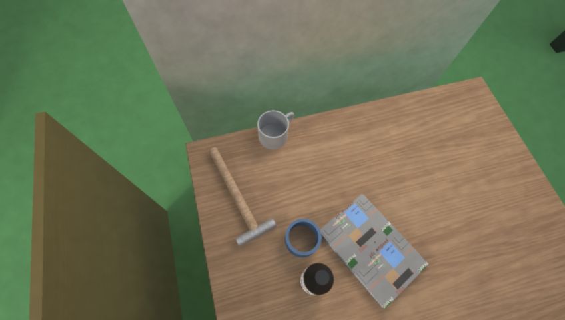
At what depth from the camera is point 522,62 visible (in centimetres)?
193.4

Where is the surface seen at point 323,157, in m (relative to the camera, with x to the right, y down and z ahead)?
(0.123, -0.007, 0.940)

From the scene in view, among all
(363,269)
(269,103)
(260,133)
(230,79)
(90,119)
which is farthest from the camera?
(90,119)

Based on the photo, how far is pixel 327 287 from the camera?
2.231 ft

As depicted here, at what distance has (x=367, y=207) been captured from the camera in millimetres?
862

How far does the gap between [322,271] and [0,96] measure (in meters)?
2.01

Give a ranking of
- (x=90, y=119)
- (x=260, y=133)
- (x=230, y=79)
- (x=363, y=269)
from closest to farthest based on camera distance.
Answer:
(x=363, y=269)
(x=260, y=133)
(x=230, y=79)
(x=90, y=119)

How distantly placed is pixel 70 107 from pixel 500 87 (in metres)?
2.44

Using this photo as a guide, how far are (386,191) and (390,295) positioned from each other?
27.8cm

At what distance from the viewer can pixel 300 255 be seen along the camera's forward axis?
789 mm

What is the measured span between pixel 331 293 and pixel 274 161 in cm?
38.9

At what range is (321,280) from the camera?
0.65 meters

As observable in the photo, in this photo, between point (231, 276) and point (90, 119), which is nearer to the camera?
point (231, 276)

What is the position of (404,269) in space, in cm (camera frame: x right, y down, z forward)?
(31.0, 28.0, 80.0)

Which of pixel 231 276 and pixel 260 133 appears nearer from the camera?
pixel 231 276

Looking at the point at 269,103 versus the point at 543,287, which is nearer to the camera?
the point at 543,287

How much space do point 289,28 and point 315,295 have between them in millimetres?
694

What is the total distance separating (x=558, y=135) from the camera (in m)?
1.73

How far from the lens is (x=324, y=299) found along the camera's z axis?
78.5cm

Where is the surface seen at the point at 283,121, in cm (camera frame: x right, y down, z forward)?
(0.3, -11.6, 93.4)

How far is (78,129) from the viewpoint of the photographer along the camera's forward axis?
164.3cm

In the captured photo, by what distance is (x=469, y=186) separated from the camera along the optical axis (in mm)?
920

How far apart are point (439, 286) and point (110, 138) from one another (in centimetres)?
159.6
